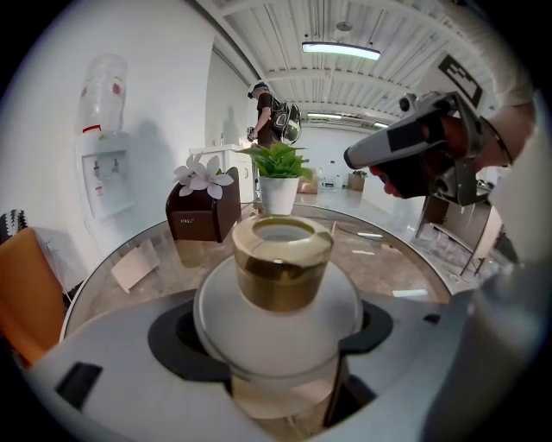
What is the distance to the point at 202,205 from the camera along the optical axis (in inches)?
7.87

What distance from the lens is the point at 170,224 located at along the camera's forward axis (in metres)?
0.204

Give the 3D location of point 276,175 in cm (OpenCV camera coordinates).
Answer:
(0.0, -10.8, 29.8)

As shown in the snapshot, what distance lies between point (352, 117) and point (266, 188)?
585.8cm

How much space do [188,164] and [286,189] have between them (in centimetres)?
21.7

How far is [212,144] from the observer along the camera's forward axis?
1.645m

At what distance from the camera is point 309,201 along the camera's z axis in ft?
8.814

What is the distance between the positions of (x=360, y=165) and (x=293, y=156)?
0.190 metres

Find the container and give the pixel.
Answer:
(280, 277)

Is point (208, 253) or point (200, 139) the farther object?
point (200, 139)

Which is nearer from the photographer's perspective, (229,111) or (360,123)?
(229,111)

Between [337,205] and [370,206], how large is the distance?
2.615 ft

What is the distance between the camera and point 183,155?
1.079 m

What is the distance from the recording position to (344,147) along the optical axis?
4.744 meters

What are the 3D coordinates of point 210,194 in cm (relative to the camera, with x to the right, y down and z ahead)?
(-10.2, -4.1, 18.9)

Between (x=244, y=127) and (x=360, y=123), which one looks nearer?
(x=244, y=127)

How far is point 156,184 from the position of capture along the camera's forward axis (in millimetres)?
867

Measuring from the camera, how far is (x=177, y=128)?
915mm
